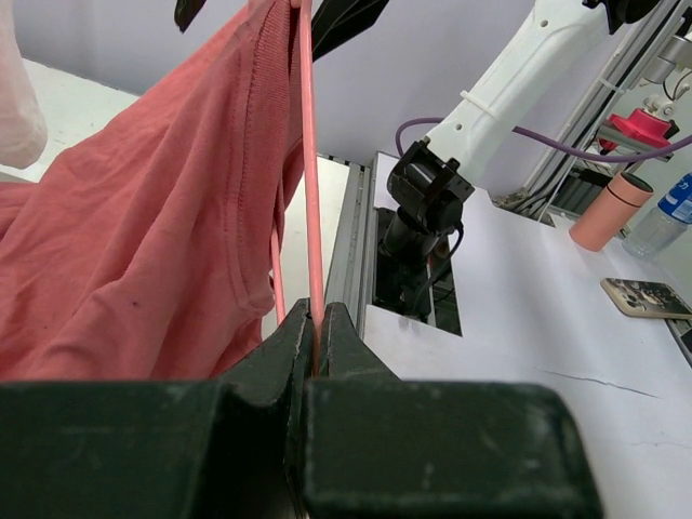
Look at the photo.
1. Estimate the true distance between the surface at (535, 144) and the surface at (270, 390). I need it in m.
0.800
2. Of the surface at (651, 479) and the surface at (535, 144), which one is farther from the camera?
surface at (535, 144)
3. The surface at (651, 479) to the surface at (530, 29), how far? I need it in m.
0.468
